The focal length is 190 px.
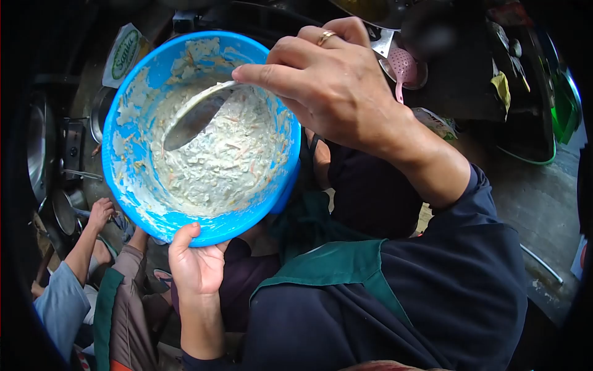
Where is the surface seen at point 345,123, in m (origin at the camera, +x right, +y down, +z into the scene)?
(0.029, -0.045, 0.121)

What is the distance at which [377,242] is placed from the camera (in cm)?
22.7

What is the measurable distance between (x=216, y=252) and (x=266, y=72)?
0.23 m

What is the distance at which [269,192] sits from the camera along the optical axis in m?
0.25

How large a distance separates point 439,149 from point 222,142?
0.29m

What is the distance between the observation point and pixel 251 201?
0.885ft

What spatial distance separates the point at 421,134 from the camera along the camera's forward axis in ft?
0.47

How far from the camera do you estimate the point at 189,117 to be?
0.16 meters

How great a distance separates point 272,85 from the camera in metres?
0.11

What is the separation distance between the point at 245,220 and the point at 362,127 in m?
0.18

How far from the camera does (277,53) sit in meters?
0.11

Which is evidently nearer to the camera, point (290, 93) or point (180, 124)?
point (290, 93)

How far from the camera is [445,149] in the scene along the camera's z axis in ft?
0.52

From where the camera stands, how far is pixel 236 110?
0.28 metres

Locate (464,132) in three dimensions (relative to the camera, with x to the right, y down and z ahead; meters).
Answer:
(0.992, -0.359, 0.798)

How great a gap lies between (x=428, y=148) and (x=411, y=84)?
0.67m

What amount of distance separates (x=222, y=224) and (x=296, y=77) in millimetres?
211

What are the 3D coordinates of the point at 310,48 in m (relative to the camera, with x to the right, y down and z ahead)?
(0.005, -0.095, 0.101)

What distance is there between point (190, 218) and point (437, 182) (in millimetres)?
334
